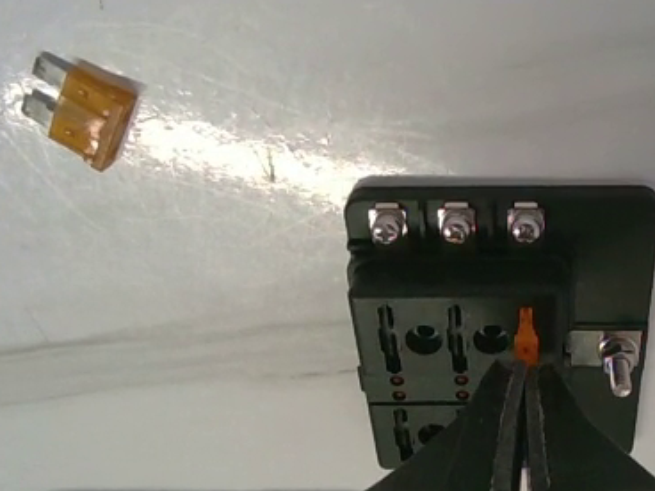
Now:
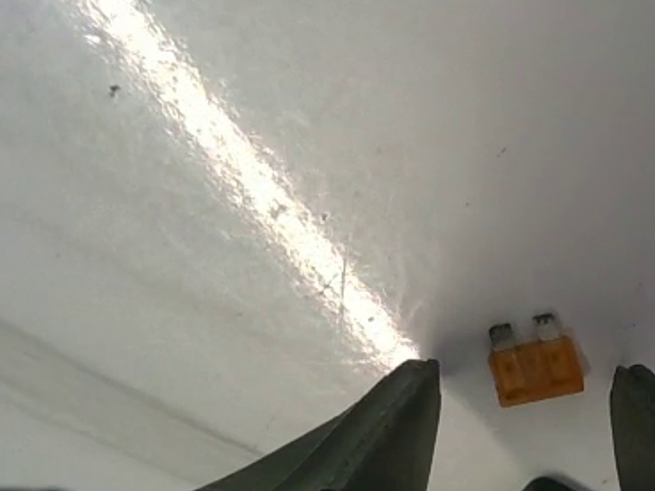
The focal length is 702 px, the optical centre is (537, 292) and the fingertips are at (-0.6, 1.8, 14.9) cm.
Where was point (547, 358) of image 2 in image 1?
[80, 100]
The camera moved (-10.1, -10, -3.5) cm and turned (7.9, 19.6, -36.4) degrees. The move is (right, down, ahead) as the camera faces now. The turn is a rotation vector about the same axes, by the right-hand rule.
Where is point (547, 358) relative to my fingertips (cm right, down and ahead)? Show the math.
In image 1: (80, 100)
Lens distortion: small
Corrected for the turn = (80, 100) rotated by (-7.9, -19.6, 36.4) degrees = (-53, -211)
Parallax in x = -53 - 547 = -600 px
Pixels from centre = -53 - 537 = -590 px
Depth = (focal length · move right - pixels from centre · move ahead) / parallax = (702 · (-10.1) - (-590) · (-3.5)) / (-600) = (-7090.2 - 2065) / (-600) = -9155.2 / (-600) = 15.3 cm
Right of the camera = (x - centre x) · depth / focal length = (547 - 537) · 15.3 / 702 = 0.2 cm
Down from the camera = (y - centre y) · depth / focal length = (358 - 292) · 15.3 / 702 = 1.4 cm
From the fingertips = (right, down, depth) - fingertips = (0.2, 1.4, 15.3) - (-0.6, 1.8, 14.9) = (0.8, -0.4, 0.4) cm
If I closed now, would that point be between the fingertips? yes
